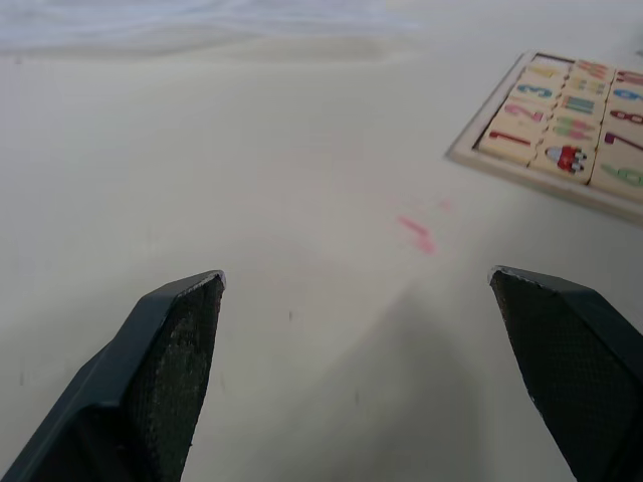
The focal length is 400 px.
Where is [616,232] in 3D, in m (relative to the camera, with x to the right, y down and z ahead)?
(0.128, -0.003, 0.168)

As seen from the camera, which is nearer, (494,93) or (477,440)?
(477,440)

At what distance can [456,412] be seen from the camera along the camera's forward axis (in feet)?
0.355

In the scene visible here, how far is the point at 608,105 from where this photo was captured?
247 millimetres

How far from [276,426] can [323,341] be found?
0.094ft

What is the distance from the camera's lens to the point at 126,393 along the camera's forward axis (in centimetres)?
5.5

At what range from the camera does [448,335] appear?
0.413 feet

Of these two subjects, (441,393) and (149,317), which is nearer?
(149,317)

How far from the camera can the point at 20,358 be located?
0.368ft

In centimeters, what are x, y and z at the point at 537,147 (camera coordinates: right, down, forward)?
(11.5, -5.0, 20.8)

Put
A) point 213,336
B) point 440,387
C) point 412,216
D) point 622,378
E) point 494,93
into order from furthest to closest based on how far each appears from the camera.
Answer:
1. point 494,93
2. point 412,216
3. point 440,387
4. point 213,336
5. point 622,378

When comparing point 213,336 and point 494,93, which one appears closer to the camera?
point 213,336

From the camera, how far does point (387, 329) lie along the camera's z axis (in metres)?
0.127

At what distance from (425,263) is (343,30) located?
0.712 feet

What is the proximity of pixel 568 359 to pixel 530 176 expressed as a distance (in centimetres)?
14.4

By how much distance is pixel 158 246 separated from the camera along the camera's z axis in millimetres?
146

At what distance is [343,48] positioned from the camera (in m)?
0.302

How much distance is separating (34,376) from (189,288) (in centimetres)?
6.7

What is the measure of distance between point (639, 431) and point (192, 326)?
0.076 m

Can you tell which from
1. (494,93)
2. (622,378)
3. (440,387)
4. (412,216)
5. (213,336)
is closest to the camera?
(622,378)

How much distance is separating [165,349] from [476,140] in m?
0.198

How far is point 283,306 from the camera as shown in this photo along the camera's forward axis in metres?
0.130

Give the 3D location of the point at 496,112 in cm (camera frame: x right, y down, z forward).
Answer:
(10.7, -7.7, 23.8)
